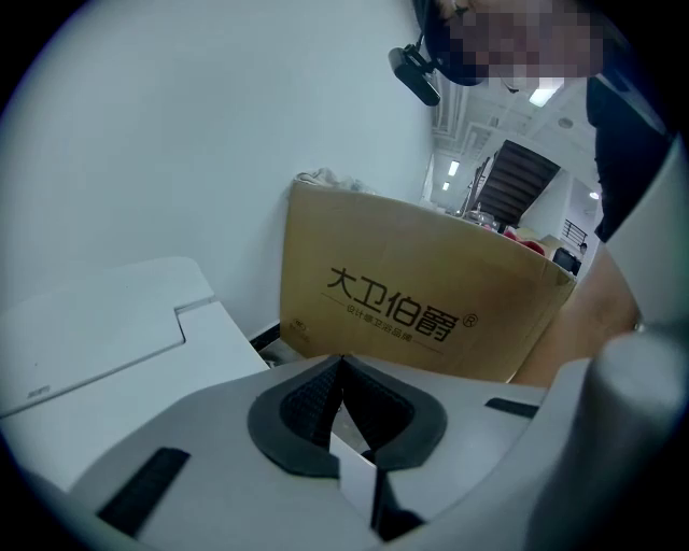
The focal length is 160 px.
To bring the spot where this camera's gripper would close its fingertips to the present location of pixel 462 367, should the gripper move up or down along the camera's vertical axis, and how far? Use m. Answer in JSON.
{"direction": "down", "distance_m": 0.169}

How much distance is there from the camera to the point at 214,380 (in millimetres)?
90

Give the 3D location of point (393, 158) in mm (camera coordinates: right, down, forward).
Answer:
(399, -889, 1050)

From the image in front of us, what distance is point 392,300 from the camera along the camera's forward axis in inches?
14.19

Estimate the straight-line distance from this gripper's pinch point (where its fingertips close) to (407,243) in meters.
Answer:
0.270

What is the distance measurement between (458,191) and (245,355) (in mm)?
5307

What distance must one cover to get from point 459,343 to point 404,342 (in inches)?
5.06

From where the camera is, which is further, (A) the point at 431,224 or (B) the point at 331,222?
(B) the point at 331,222

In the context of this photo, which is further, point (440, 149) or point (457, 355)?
point (440, 149)

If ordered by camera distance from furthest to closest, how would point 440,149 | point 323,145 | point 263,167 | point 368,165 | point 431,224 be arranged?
point 440,149 → point 368,165 → point 323,145 → point 263,167 → point 431,224

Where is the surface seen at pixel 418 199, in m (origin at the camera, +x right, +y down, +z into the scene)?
(1.562, -1.538, 2.939)

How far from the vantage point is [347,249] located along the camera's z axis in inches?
15.42

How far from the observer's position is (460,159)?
9.479 ft

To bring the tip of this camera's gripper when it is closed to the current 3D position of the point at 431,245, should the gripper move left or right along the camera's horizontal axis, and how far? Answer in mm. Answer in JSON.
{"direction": "right", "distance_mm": 169}

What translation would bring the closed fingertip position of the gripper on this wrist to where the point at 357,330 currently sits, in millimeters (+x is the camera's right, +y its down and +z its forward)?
(39, 100, 324)

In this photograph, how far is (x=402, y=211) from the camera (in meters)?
0.308

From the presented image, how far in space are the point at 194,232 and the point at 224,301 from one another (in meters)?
0.219

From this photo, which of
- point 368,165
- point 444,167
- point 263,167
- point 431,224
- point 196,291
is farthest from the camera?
point 444,167

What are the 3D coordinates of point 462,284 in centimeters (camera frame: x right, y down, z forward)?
(23.9, 1.8, 27.7)

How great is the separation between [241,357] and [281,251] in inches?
18.00

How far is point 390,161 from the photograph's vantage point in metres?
1.012

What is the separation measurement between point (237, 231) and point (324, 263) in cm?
24.8

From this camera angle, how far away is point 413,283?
327 mm

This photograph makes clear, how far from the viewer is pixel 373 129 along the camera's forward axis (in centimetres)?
67.8

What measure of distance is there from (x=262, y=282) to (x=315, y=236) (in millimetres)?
247

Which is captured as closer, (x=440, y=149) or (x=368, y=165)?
(x=368, y=165)

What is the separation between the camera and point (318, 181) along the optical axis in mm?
473
